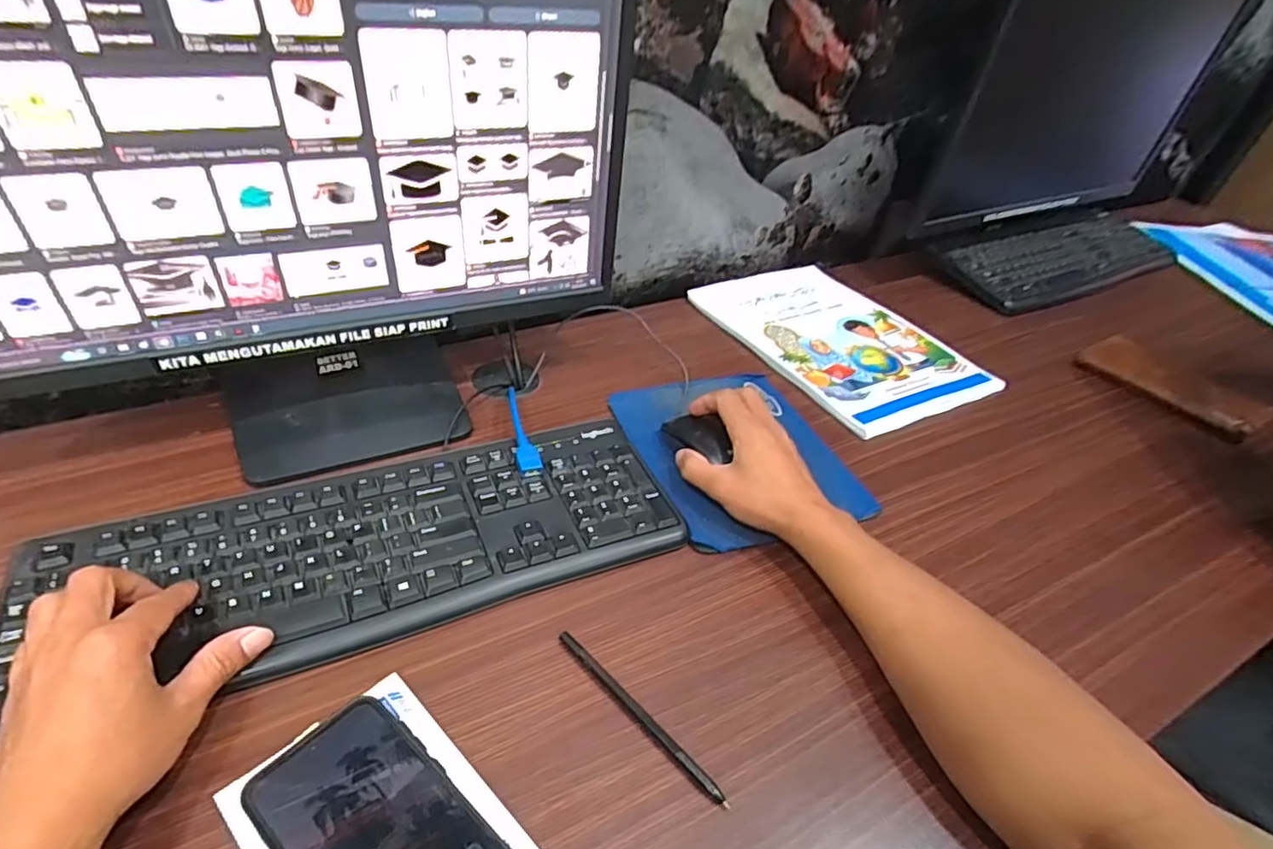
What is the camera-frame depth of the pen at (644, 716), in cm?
36.5
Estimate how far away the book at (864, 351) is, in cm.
69.6
